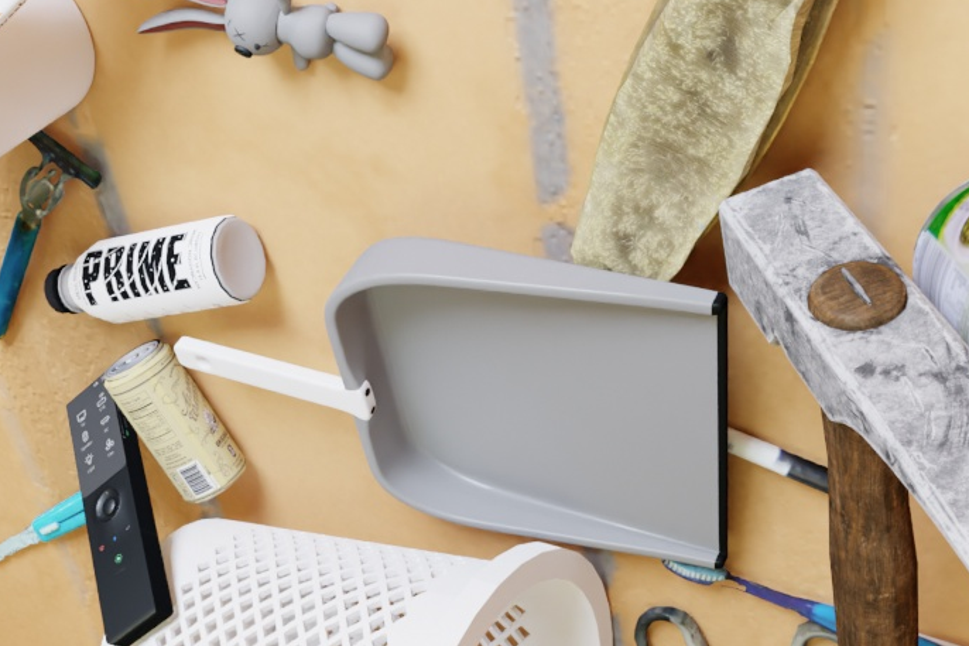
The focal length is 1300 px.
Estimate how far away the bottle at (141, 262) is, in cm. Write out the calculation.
Endpoints: (44, 296), (265, 252)
Real size ≈ 10.6 cm
Size in the image = √((265 − 44)² + (296 − 252)²) = 225 px
Distance = focal length × real size ÷ size in the image = 1300 × 10.6 ÷ 225 = 61.2 cm
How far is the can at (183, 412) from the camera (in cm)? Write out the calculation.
Endpoints: (127, 353), (224, 491)
Real size ≈ 8.7 cm
Size in the image = √((224 − 127)² + (491 − 353)²) = 169 px
Distance = focal length × real size ÷ size in the image = 1300 × 8.7 ÷ 169 = 66.9 cm
